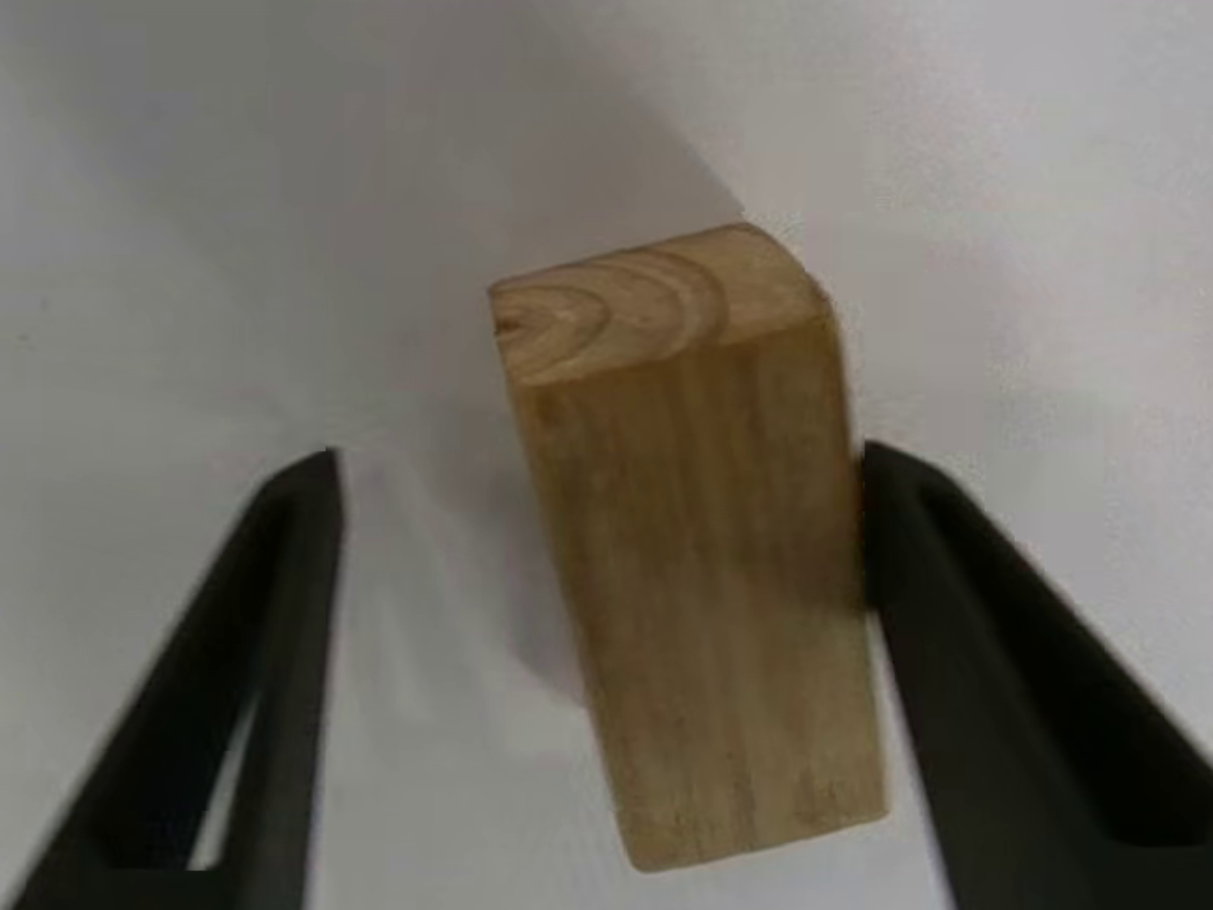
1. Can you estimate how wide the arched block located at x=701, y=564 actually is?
approx. 30mm
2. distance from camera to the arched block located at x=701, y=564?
approx. 120mm
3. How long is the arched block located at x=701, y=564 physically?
approx. 68mm
